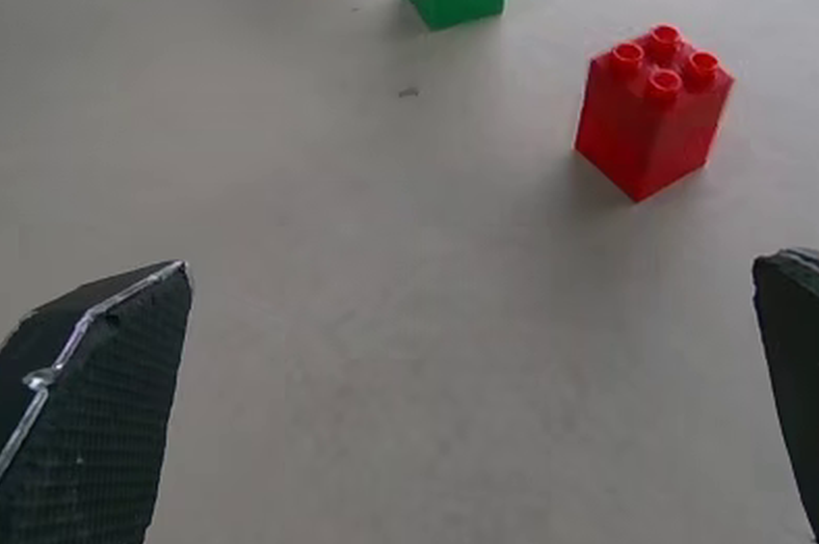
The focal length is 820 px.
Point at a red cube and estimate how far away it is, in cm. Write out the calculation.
Location: (651, 109)
Endpoints: (596, 169), (704, 50)
Span in pixels = √((704 − 596)² + (169 − 50)²) = 161 px
Physical span ≈ 4.8 cm
Depth = focal length × physical span ÷ span in pixels = 820 × 4.8 ÷ 161 = 24.4 cm
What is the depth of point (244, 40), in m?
0.315
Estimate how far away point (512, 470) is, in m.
0.197
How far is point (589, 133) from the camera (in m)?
0.260
